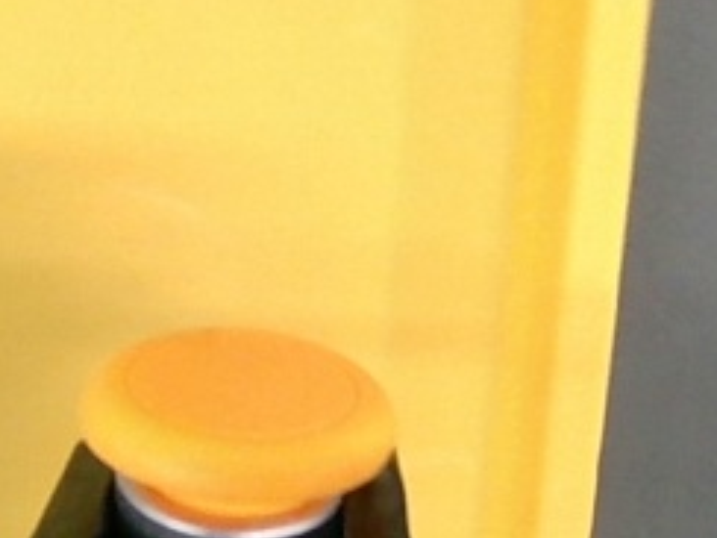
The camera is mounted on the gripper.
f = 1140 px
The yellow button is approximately 3.7 centimetres in width.
